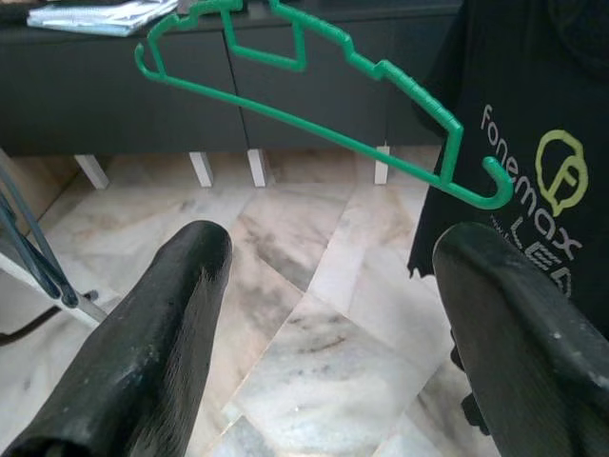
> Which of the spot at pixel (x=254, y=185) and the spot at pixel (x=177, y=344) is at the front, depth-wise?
The spot at pixel (x=177, y=344)
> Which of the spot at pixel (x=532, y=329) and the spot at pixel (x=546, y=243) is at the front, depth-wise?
The spot at pixel (x=532, y=329)
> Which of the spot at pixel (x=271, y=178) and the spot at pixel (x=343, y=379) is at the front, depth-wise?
The spot at pixel (x=343, y=379)
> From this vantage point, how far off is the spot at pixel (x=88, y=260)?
Approximately 1102mm
